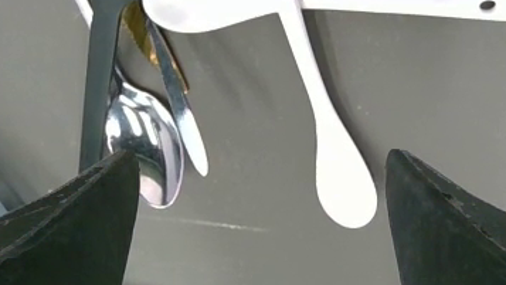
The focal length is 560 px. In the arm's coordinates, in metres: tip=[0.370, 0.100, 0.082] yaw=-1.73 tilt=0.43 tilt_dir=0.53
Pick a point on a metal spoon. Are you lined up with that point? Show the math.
Metal spoon: pixel (141, 126)
Where the gripper would land: (308, 60)
Offset right in the image ~ -0.070 m
Offset up in the image ~ -0.044 m
Image right, in the arm's axes = (cos(yaw), sin(yaw)) = (cos(-1.73), sin(-1.73)) = (-0.159, -0.987)
Image up, in the arm's axes = (-sin(yaw), cos(yaw)) = (0.987, -0.159)
Move = offset right * image right + offset up * image up = -0.070 * (-0.159, -0.987) + (-0.044) * (0.987, -0.159) = (-0.032, 0.076) m
Target = tip + move = (0.370, 0.100) + (-0.032, 0.076) = (0.338, 0.176) m
Distance to move = sqrt((-0.032)**2 + 0.076**2) = 0.082 m
Lined up (within 0.02 m)? 0.082 >= 0.02, so no
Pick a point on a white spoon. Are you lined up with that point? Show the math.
White spoon: pixel (346, 187)
Where the gripper would land: (308, 60)
Offset right in the image ~ 0.018 m
Offset up in the image ~ -0.057 m
Image right, in the arm's axes = (cos(yaw), sin(yaw)) = (cos(-1.73), sin(-1.73)) = (-0.159, -0.987)
Image up, in the arm's axes = (-sin(yaw), cos(yaw)) = (0.987, -0.159)
Move = offset right * image right + offset up * image up = 0.018 * (-0.159, -0.987) + (-0.057) * (0.987, -0.159) = (-0.059, -0.009) m
Target = tip + move = (0.370, 0.100) + (-0.059, -0.009) = (0.311, 0.091) m
Distance to move = sqrt((-0.059)**2 + (-0.009)**2) = 0.060 m
Lined up (within 0.02 m)? 0.060 >= 0.02, so no
